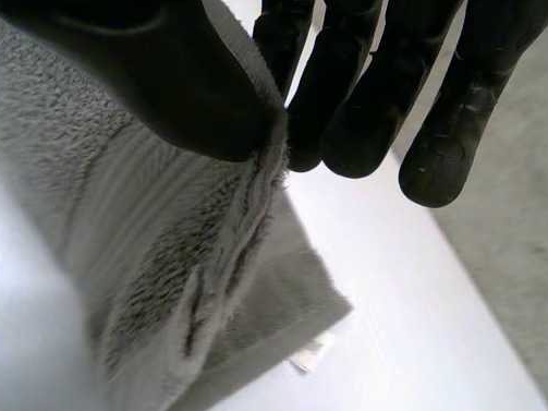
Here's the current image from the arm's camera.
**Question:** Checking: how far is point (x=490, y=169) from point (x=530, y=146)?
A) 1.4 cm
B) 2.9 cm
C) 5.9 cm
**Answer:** C)

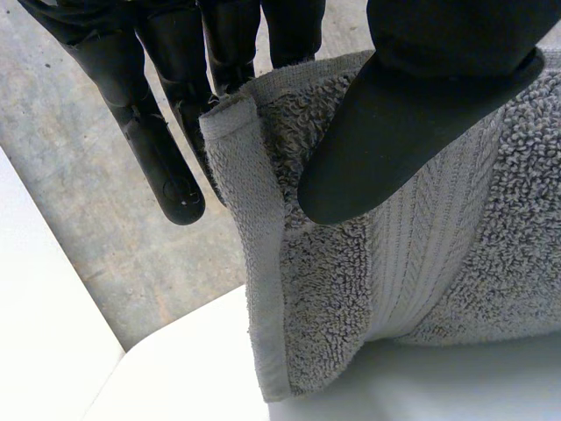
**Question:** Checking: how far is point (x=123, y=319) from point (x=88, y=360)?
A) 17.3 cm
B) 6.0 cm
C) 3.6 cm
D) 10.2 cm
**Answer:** D)

